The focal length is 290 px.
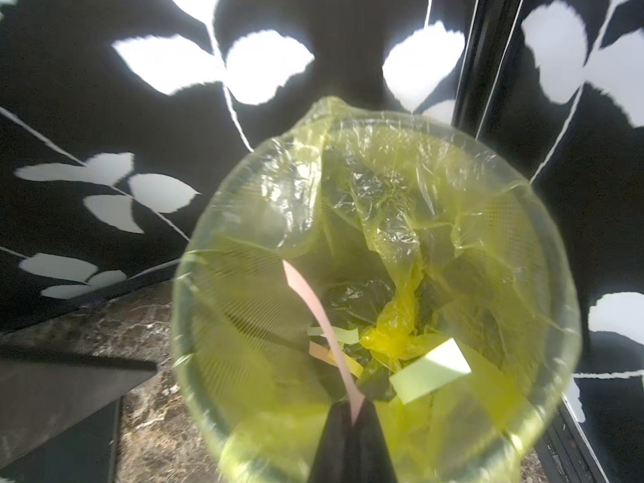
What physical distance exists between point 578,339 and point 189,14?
0.365 meters

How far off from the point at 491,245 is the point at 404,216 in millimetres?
97

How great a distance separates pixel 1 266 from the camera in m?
0.490

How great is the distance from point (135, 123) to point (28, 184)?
16.0cm

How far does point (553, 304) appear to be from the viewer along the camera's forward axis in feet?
0.495

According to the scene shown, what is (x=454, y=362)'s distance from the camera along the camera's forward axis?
180mm

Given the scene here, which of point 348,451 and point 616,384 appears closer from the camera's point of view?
point 348,451

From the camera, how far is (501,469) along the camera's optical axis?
0.125 meters

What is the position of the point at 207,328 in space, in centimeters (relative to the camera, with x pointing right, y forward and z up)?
(-7.5, 20.3, -5.4)

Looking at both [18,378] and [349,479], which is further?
[18,378]

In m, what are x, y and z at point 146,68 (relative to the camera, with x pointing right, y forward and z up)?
(-0.166, 0.300, 0.155)

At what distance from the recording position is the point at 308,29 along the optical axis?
29.4cm

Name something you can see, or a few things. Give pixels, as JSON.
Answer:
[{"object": "pink sticky note", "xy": [327, 323]}]

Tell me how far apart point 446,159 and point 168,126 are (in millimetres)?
309

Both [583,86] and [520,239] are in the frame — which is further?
[583,86]

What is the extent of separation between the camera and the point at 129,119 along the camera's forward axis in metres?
0.340

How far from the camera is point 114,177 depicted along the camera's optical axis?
1.304 ft

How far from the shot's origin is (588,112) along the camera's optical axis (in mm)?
237
